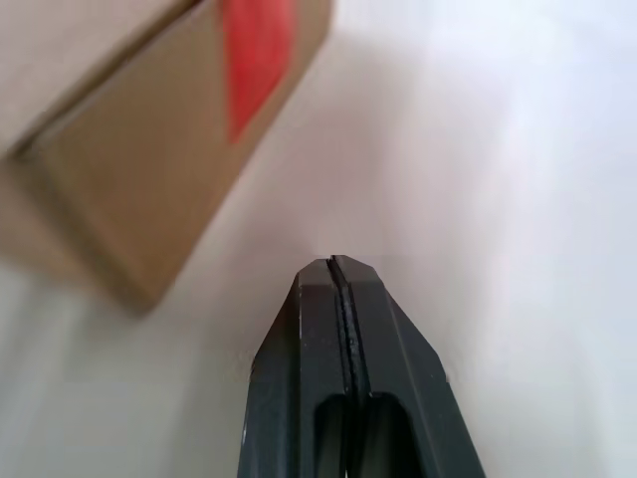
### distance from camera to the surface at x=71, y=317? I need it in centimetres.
9 cm

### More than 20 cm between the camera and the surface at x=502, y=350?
No

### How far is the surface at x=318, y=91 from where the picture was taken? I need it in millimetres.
140 mm

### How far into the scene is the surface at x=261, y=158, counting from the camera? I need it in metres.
0.12 m

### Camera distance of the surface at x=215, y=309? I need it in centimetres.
9 cm

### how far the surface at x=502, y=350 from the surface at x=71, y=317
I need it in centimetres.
11 cm

